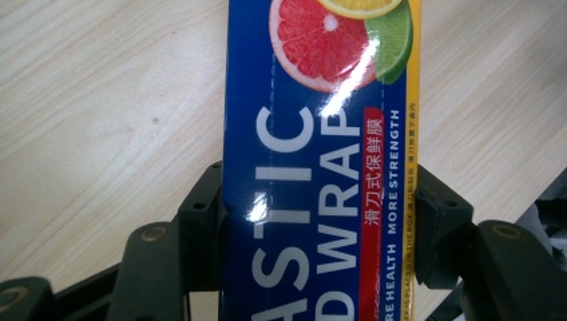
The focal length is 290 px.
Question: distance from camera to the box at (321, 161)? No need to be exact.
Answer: 3 inches.

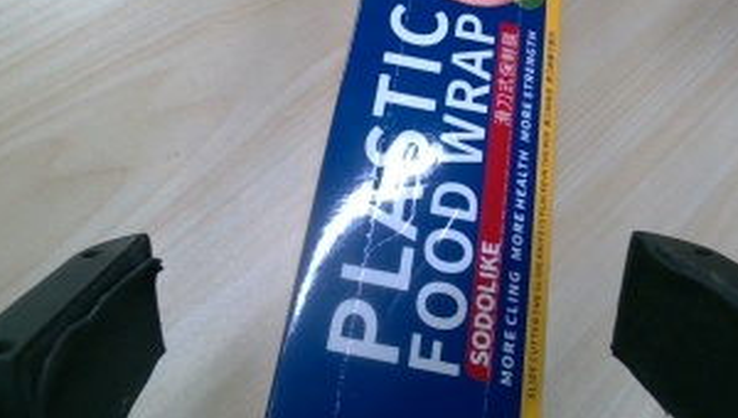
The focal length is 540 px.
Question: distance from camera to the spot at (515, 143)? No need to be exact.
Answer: 5 inches.

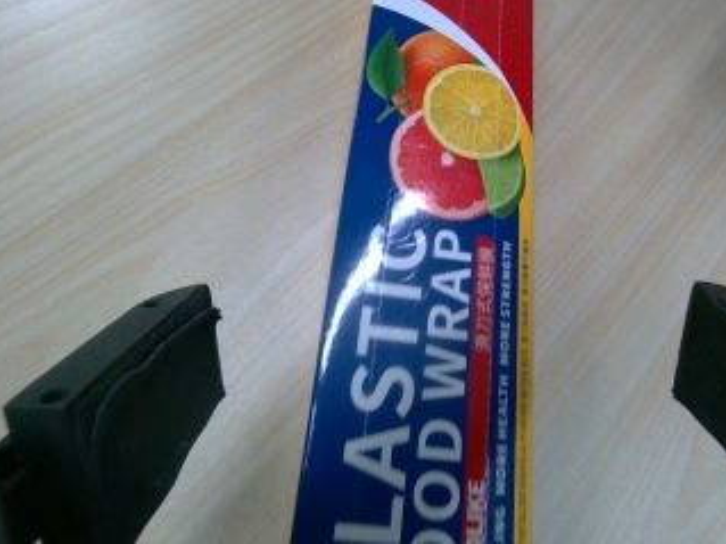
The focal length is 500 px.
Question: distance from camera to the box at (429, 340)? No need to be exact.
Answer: 4 inches.

